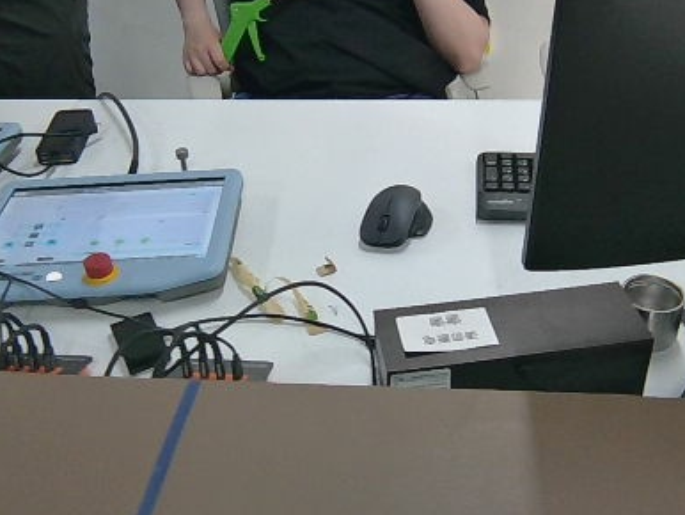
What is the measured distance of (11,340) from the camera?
0.703 metres

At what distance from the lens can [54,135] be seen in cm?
113.9

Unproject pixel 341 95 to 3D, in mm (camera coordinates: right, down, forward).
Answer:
(-1, -299, 1513)

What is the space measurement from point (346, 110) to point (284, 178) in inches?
7.74

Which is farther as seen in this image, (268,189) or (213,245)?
(268,189)

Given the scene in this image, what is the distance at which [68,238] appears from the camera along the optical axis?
920 millimetres

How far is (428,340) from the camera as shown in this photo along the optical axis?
0.689m

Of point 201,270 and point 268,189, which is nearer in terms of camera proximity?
point 201,270

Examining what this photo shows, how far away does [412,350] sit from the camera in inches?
26.79

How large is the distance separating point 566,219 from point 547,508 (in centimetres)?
21.8

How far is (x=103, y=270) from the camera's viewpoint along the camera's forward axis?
0.838 m

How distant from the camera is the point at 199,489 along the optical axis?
1.764 ft

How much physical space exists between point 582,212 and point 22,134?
32.23 inches

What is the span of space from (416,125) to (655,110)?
0.600 m

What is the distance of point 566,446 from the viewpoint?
54.4cm

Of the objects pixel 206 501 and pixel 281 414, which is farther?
pixel 281 414

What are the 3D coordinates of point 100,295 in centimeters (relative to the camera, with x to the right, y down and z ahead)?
(-24.3, 3.8, 83.2)

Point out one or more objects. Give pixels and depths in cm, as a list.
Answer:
- keyboard (508, 183): 97.0 cm
- mouse (398, 213): 91.1 cm
- side desk (329, 157): 108.2 cm
